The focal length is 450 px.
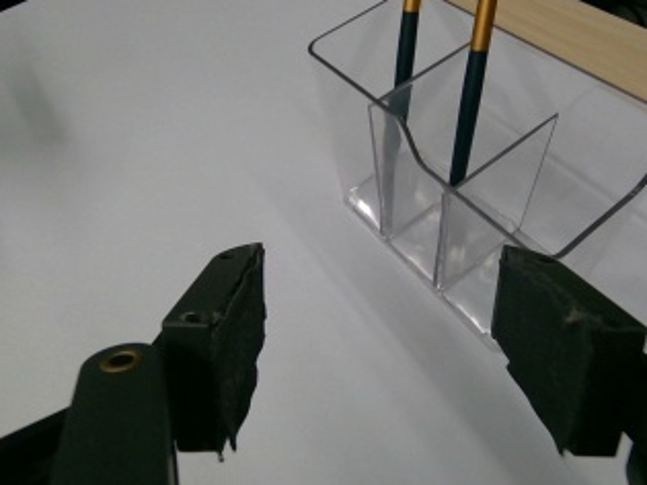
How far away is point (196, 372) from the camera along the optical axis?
0.070 metres

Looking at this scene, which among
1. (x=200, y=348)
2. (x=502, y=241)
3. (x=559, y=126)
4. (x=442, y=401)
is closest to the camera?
(x=200, y=348)

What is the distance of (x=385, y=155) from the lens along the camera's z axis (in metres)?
0.179

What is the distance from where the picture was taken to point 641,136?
0.146 metres

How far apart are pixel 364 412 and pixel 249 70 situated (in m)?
0.276

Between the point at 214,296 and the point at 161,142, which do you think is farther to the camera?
the point at 161,142

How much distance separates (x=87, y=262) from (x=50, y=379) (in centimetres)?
7.3

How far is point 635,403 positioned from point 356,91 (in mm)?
135

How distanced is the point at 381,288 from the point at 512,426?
0.286 ft

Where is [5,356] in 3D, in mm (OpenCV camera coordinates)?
(-179, 64, 255)

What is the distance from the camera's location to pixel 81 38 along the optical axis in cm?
43.2

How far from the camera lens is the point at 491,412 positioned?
0.192 meters

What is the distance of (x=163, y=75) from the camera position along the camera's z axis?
377 mm

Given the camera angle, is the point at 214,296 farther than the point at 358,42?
No

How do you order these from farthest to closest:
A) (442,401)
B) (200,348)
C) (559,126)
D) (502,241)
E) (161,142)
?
(161,142) → (442,401) → (559,126) → (502,241) → (200,348)

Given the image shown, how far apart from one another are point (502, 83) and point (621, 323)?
15.0 centimetres

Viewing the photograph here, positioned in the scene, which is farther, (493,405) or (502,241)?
(493,405)

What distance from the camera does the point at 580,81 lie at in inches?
6.10

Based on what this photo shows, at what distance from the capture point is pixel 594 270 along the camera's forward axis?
0.220 metres

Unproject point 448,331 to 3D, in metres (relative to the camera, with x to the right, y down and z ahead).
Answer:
(0.061, 0.043, 0.214)

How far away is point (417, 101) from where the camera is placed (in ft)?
0.601

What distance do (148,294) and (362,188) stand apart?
0.137 meters

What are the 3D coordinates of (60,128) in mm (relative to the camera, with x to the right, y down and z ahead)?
(-210, -92, 362)
